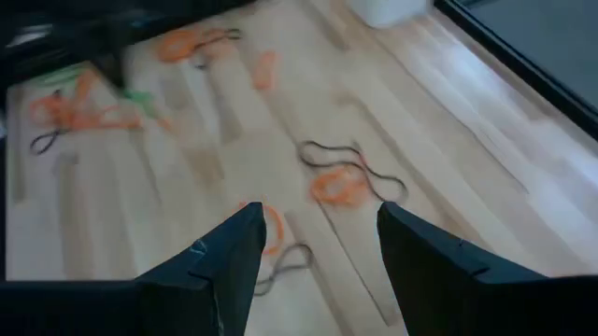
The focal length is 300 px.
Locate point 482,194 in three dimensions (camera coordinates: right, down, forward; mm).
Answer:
(223, 33, 365)

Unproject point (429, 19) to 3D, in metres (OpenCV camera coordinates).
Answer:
(0.229, -0.258, 0.526)

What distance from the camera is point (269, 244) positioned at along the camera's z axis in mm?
350

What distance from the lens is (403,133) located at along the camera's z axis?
41.3 centimetres

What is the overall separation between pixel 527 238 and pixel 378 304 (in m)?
0.186

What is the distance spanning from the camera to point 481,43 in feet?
1.602

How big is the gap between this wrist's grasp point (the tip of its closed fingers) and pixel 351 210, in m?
0.263

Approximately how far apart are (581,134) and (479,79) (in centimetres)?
14.5

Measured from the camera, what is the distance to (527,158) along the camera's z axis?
0.385m

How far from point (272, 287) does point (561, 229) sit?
33.1 cm

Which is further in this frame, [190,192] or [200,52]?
[200,52]

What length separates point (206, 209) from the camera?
1.232ft

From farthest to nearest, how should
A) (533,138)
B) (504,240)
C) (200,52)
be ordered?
1. (200,52)
2. (533,138)
3. (504,240)

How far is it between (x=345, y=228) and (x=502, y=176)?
208 mm

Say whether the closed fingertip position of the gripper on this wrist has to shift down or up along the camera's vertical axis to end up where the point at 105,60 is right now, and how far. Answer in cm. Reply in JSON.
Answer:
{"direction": "up", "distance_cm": 12.8}

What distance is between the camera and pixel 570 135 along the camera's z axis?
397 mm

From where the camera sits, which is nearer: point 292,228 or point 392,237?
point 392,237

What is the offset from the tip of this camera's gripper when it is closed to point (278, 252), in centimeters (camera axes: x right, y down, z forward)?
(-3.2, 7.8, 23.6)

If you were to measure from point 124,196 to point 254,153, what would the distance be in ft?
0.575

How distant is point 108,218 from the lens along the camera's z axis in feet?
1.235

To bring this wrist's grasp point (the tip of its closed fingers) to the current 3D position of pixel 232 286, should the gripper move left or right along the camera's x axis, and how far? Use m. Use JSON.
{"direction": "left", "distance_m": 0.025}

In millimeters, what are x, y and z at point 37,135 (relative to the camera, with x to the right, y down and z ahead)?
(-387, -47, 448)

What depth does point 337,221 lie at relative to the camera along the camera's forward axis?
0.359 meters

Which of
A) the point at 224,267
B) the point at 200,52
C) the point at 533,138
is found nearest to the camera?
the point at 224,267

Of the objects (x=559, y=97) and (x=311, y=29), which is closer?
(x=559, y=97)

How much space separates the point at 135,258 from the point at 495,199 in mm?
431

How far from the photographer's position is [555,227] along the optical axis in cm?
34.1
